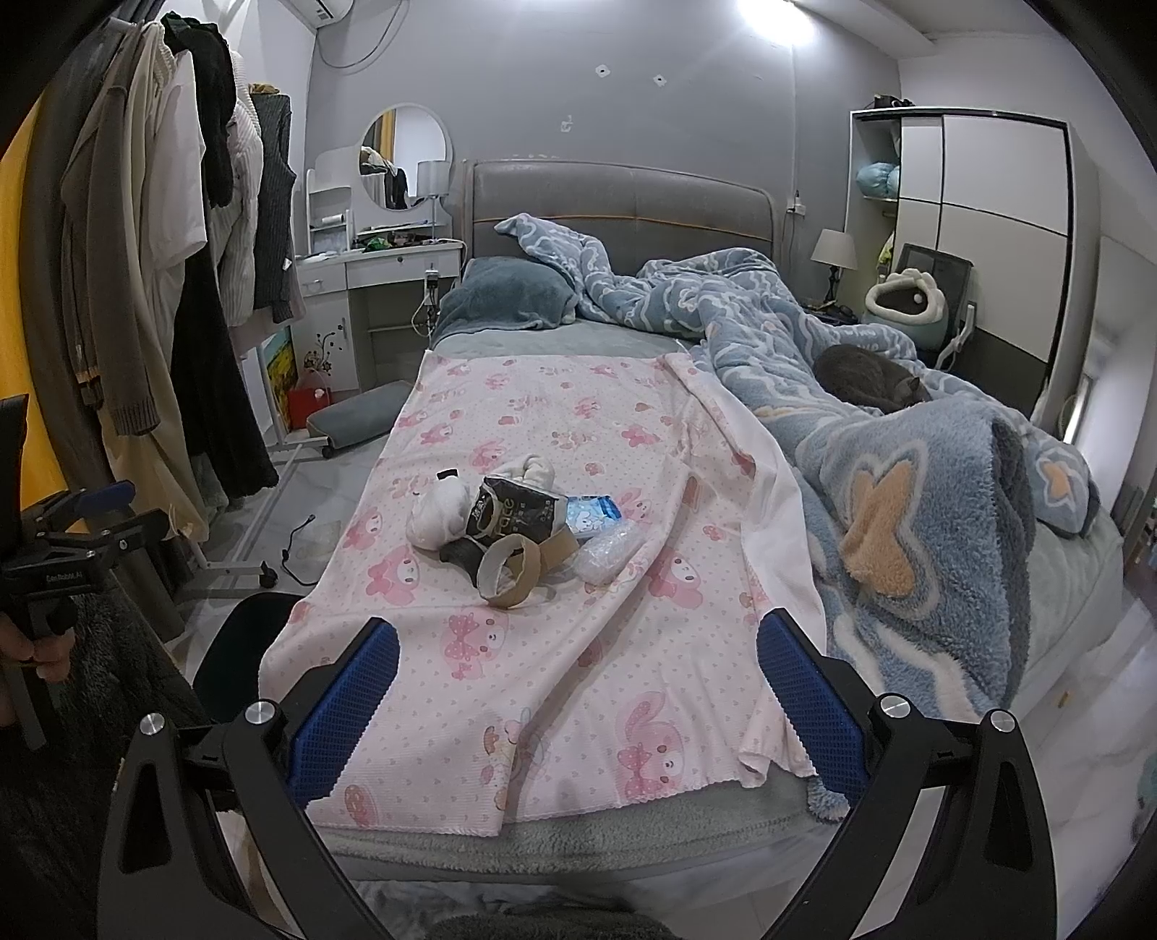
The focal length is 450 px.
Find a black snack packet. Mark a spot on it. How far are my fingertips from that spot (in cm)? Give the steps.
Where the fingertips would meet: at (580, 609), depth ≈ 12.9 cm
Black snack packet: at (516, 518), depth ≈ 34.6 cm
Forward = object depth - fingertip depth = 34.6 - 12.9 = 21.7 cm
Right of the fingertips ≈ -4.9 cm
Down from the fingertips ≈ -1.2 cm
Distance = √(forward² + right² + down²) = √(21.7² + (-4.9)² + (-1.2)²) = 22.3 cm
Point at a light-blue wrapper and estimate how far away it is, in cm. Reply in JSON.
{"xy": [594, 514], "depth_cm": 40.8}
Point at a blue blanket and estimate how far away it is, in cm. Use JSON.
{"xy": [904, 507], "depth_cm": 20.5}
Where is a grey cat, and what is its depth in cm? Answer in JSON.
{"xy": [872, 377], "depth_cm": 76.2}
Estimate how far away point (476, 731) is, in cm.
20.8
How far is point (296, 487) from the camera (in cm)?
123.0
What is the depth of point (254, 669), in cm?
48.8
